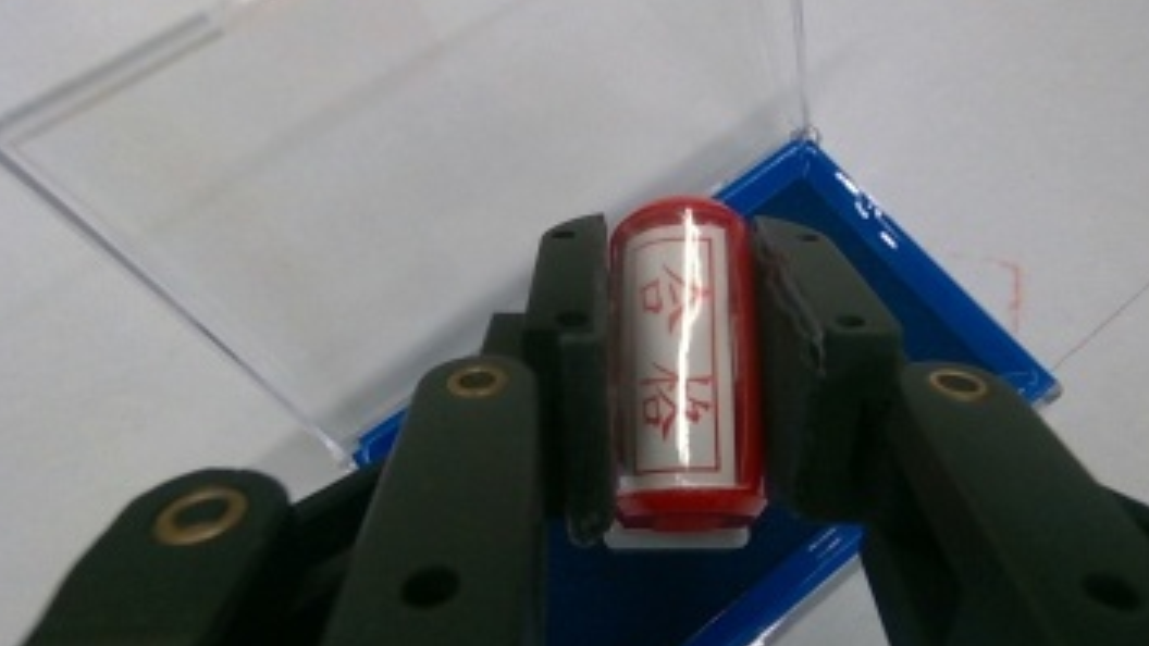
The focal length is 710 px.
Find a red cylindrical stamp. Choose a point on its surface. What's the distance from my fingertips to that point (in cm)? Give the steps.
Where the fingertips would meet: pixel (661, 315), depth ≈ 10.8 cm
Red cylindrical stamp: pixel (690, 487), depth ≈ 9.7 cm
Ahead = object depth − fingertip depth = 9.7 − 10.8 = -1.1 cm
Right of the fingertips ≈ 0.3 cm
Down from the fingertips ≈ 2.4 cm
Total distance = √(ahead² + right² + down²) = √((-1.1)² + 0.3² + 2.4²) = 2.7 cm
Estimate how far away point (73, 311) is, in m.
0.18
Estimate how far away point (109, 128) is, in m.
0.20
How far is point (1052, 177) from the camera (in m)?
0.19
